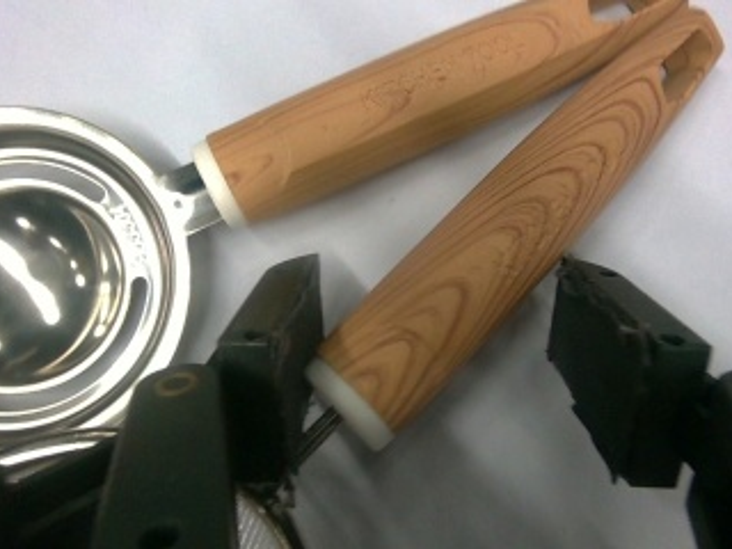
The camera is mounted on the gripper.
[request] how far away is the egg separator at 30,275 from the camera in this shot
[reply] 10.7 centimetres
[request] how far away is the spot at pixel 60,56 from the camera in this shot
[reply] 13.4 centimetres
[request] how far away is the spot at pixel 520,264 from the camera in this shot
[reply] 9.3 centimetres
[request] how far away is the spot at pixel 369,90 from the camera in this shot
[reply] 10.4 centimetres
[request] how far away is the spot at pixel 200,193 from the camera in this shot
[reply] 10.9 centimetres
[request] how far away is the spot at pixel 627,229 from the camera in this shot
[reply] 11.3 centimetres
